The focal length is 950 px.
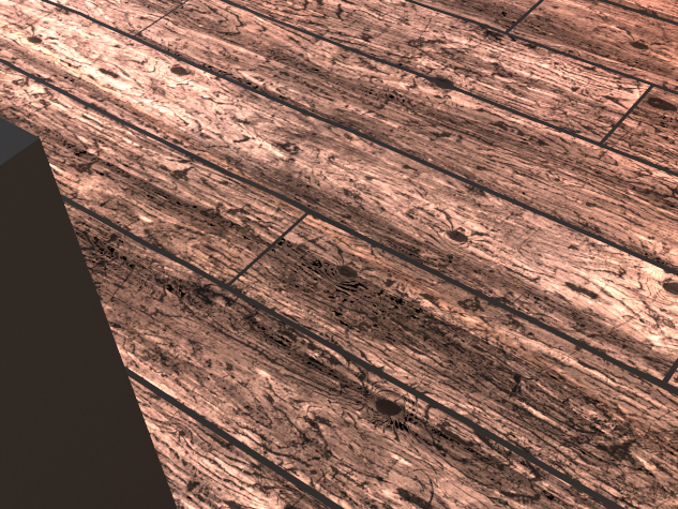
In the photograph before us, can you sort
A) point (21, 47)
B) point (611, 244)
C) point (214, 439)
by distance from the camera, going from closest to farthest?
1. point (214, 439)
2. point (611, 244)
3. point (21, 47)

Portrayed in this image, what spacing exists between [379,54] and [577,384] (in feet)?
2.65

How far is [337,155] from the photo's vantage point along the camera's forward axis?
1.65 meters

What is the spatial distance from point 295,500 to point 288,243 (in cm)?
44

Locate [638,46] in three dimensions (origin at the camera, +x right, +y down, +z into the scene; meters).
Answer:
(0.57, -0.40, 1.86)

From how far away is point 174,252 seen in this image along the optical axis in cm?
150

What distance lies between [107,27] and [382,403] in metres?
1.06

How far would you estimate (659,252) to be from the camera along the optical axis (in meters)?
1.49

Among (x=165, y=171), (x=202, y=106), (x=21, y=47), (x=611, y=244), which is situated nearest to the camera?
(x=611, y=244)

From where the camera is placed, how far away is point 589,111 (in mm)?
1724

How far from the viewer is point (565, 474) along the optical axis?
125 cm

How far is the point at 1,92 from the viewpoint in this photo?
1.78 meters

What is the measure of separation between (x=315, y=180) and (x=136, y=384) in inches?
19.0

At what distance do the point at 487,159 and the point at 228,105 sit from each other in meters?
0.48

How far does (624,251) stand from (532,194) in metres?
0.18

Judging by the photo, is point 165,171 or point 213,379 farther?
point 165,171

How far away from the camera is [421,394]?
1321 mm

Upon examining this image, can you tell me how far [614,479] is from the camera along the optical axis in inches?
48.8

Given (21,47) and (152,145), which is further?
(21,47)

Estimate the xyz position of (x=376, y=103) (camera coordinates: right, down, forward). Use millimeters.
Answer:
(68, -277, 1747)

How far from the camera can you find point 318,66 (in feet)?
5.99

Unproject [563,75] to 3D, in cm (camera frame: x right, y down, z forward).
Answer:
(42, -33, 180)

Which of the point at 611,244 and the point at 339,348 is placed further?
the point at 611,244
